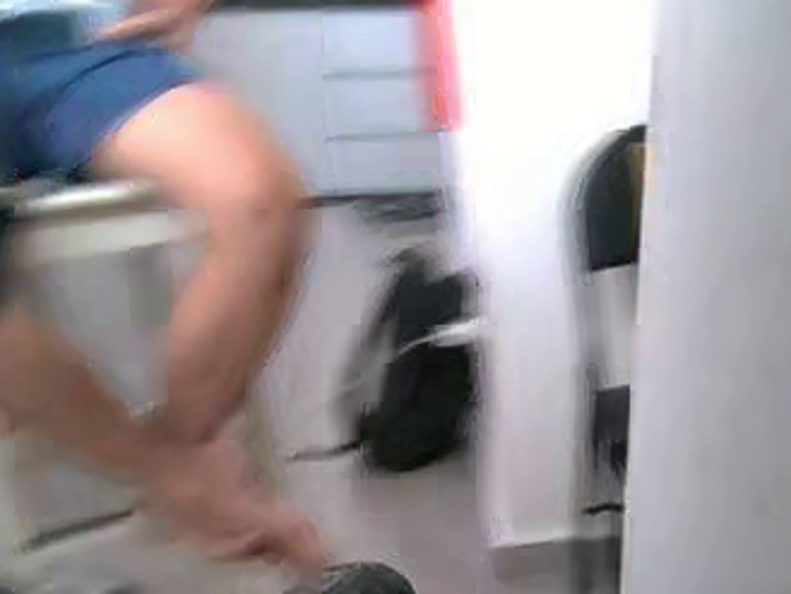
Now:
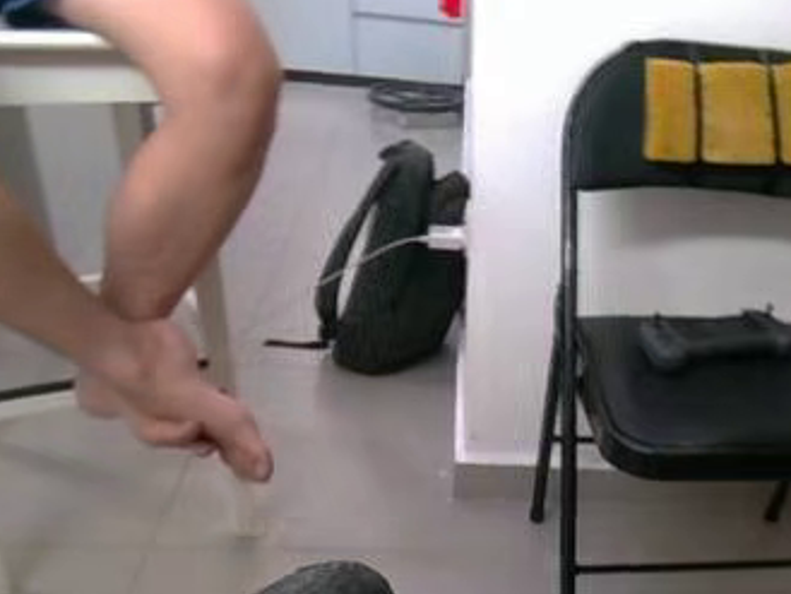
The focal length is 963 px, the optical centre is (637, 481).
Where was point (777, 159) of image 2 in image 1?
hidden
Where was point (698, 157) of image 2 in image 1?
hidden
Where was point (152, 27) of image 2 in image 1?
[190, 172]
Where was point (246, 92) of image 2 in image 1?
[277, 219]
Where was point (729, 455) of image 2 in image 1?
hidden
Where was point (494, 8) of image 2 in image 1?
[486, 111]
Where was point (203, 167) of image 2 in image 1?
[245, 293]
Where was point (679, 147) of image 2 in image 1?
hidden
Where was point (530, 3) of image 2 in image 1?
[522, 109]
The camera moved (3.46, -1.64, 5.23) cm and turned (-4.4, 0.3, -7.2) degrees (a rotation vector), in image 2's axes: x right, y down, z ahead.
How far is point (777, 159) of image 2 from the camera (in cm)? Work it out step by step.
Same point in image 1: hidden, so can't triangulate
Depth by eye ~ 102.2 cm
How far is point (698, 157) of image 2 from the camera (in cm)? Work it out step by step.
Same point in image 1: hidden, so can't triangulate
Depth by eye ~ 100.7 cm
